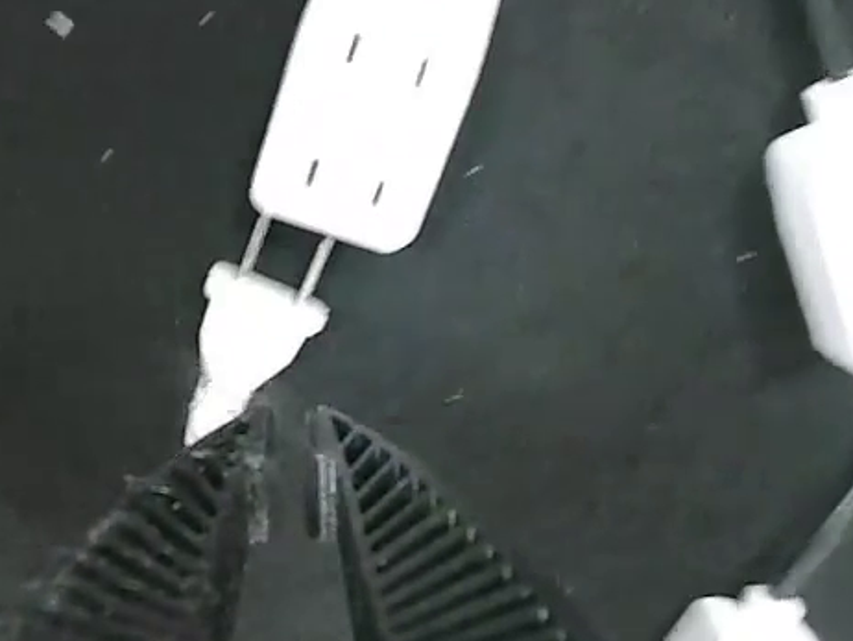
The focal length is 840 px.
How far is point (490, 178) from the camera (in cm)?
16.3
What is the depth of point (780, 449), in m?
0.190
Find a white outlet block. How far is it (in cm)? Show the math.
Pixel: (372, 76)
Edge pixels: (296, 36), (469, 95)
Span in pixels = sqrt((469 - 296)^2 + (95 - 36)^2) = 183 px
Physical span: about 3.0 cm
Depth = focal length * physical span / span in pixels = 840 * 3.0 / 183 = 13.8 cm
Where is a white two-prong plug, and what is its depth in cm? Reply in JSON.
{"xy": [257, 322], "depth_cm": 17.0}
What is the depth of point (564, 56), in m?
0.154
